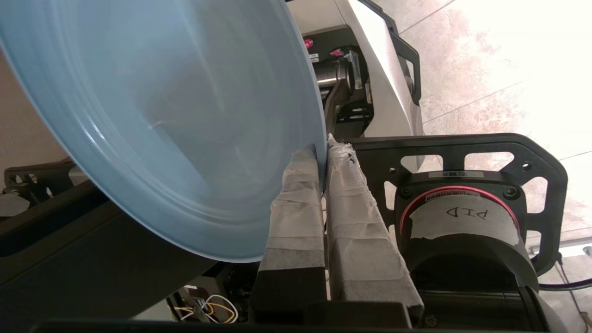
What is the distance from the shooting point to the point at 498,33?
88.7 centimetres

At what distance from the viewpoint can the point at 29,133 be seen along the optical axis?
1504mm

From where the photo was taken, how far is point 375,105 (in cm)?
91.2

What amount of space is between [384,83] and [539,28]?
1.563ft

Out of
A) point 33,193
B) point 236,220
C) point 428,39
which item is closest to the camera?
point 236,220

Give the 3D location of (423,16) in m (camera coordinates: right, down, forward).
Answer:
(0.393, -0.476, 0.923)

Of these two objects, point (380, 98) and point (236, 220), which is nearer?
point (236, 220)

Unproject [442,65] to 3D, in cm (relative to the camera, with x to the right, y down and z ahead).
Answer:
(48.0, -34.1, 98.2)

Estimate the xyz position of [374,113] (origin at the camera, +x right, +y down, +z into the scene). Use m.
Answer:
(0.240, -0.172, 0.933)

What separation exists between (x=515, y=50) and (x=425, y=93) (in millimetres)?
277

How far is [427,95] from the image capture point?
1048mm

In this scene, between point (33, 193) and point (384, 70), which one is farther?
point (384, 70)

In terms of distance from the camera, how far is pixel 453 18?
0.90 metres

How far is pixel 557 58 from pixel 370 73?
0.57 m

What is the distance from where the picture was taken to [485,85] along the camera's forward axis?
97.5 cm

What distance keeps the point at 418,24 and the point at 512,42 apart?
0.913 feet

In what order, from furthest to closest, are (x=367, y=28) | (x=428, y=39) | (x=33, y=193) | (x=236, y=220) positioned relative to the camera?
(x=428, y=39) > (x=367, y=28) > (x=33, y=193) > (x=236, y=220)

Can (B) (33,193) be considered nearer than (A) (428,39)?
Yes

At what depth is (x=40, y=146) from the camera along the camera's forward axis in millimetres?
1529

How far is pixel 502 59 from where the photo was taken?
92.0 cm

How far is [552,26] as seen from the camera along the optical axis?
2.753ft

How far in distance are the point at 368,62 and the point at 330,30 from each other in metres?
0.14

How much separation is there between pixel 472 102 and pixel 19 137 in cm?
205.4
